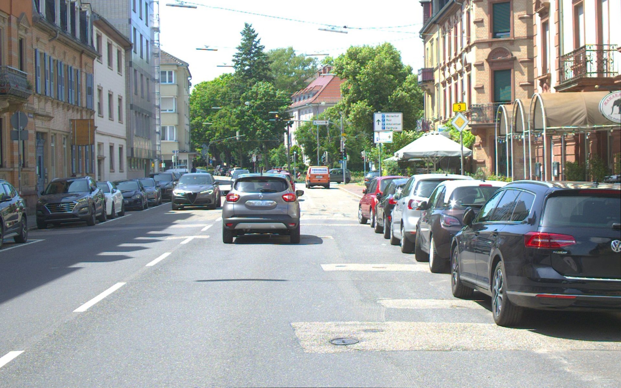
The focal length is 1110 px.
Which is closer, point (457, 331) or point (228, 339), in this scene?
point (228, 339)

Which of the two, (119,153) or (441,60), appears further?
(441,60)

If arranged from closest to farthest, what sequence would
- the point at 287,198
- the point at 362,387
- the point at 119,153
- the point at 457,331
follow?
1. the point at 362,387
2. the point at 457,331
3. the point at 287,198
4. the point at 119,153

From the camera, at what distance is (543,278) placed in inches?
401

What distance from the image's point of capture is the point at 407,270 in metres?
18.0

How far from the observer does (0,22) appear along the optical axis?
3922 cm

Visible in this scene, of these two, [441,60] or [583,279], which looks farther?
[441,60]

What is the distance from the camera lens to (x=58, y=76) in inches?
1892

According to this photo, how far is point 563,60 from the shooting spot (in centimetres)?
3841

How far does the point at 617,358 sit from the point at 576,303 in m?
0.70

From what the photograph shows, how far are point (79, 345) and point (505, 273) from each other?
437 cm

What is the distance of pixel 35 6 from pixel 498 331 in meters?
36.7

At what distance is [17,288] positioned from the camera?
1524 centimetres

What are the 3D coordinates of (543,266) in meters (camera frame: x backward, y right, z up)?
(-10.20, 2.16, -0.70)

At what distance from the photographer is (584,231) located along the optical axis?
10192 millimetres

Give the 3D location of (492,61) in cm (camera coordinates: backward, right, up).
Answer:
(-5579, 926, 643)

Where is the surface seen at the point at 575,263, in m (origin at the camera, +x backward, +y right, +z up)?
(-10.06, 2.43, -0.66)

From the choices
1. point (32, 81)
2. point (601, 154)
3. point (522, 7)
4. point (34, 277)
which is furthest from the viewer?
point (522, 7)

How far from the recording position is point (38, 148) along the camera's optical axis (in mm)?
44430

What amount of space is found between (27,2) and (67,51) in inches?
306

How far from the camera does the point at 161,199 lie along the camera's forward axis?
180 feet

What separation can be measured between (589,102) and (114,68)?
38.7 meters

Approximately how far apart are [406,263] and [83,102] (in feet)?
121
